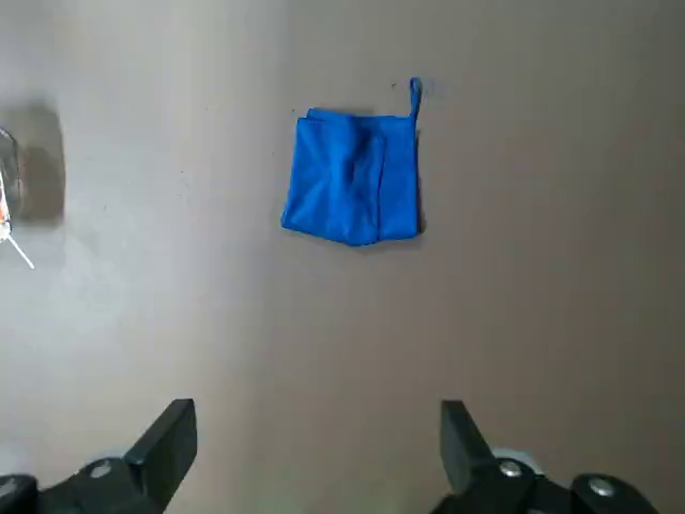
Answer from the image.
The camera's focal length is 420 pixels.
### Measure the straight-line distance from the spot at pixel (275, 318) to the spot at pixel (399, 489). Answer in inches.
12.2in

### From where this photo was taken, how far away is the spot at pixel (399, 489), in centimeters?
59.4cm

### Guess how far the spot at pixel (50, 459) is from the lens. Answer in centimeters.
58.4cm

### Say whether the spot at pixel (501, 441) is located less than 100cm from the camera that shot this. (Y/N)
Y

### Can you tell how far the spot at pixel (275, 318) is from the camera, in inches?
21.4in

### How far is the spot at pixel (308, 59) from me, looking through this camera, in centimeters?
48.0cm

